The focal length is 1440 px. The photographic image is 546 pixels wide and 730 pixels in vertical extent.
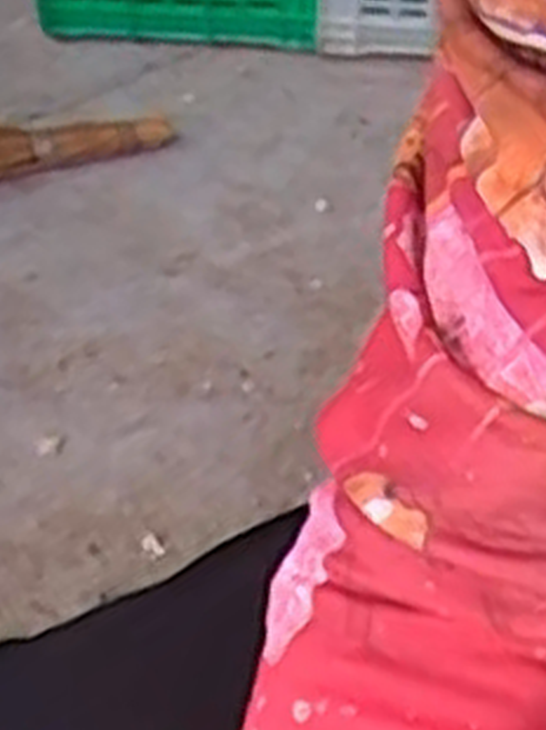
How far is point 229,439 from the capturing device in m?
1.110

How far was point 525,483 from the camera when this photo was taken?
287 mm

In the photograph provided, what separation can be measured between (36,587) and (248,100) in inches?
24.89

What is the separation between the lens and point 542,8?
250mm

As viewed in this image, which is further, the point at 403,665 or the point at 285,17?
the point at 285,17

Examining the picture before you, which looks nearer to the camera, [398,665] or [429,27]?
[398,665]

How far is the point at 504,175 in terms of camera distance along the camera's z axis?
0.863ft

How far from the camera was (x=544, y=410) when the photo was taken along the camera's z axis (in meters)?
0.281

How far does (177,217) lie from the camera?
131.4 centimetres

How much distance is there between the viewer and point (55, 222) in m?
1.332

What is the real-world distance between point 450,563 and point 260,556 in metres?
0.151

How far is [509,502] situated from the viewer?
290mm

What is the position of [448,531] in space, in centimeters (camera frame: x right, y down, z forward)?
(3.6, 3.4, 30.1)

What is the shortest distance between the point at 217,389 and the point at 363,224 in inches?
8.59

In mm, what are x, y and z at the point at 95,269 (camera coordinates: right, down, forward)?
(-159, -86, 1294)

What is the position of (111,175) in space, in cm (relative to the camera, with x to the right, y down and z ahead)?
(-15.6, -18.3, 138.7)

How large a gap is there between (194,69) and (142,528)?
25.61 inches

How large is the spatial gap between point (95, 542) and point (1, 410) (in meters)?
0.161

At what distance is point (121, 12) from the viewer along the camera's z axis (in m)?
1.533

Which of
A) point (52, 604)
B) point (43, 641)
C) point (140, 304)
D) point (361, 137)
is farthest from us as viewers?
point (361, 137)

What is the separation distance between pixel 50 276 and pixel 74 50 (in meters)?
0.369

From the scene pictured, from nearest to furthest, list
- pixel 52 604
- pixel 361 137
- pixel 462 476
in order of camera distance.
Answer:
pixel 462 476, pixel 52 604, pixel 361 137

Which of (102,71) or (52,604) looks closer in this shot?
(52,604)
